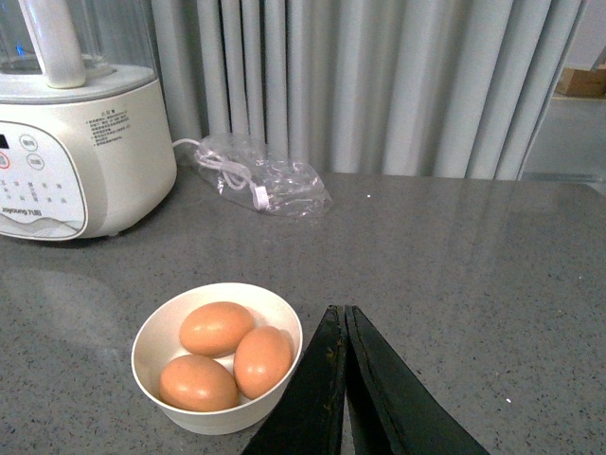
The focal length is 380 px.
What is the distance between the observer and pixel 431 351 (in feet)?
1.052

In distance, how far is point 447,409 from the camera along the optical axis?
0.900ft

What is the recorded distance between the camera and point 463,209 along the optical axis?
1.802 ft

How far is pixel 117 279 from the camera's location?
39.5cm

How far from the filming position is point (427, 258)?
0.442 m

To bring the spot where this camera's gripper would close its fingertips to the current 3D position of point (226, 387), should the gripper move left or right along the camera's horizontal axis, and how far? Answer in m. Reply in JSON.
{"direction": "left", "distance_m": 0.058}

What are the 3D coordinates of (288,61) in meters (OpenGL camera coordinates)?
(-0.023, 0.258, -0.567)

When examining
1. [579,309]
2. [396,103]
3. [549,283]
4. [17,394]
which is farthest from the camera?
[396,103]

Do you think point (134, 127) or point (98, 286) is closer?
point (98, 286)

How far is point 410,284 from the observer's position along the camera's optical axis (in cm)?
39.7

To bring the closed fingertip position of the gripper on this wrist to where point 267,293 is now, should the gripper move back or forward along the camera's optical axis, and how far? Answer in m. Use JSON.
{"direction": "forward", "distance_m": 0.209}

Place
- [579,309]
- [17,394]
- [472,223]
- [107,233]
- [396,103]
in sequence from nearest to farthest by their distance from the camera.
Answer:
[17,394], [579,309], [107,233], [472,223], [396,103]

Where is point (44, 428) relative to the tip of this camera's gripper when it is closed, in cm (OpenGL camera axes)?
(-18.7, -11.3, -15.7)

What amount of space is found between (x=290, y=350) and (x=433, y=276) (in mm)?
208

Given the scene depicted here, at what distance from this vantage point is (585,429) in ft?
0.864

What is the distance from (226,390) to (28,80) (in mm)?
374

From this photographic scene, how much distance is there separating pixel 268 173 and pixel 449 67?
0.343 meters

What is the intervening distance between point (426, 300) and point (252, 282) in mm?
178

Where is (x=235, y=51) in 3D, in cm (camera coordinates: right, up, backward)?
(-10.3, 27.1, -56.3)

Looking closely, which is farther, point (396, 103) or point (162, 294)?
point (396, 103)

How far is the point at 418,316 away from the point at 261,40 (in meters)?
0.455

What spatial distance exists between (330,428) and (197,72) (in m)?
0.652

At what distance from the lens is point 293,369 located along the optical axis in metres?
0.248

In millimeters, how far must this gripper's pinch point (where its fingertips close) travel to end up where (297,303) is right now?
273

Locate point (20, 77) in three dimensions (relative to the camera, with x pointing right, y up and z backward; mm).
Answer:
(-293, 160, -387)

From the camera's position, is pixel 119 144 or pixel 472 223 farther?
pixel 472 223

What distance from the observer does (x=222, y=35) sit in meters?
0.560
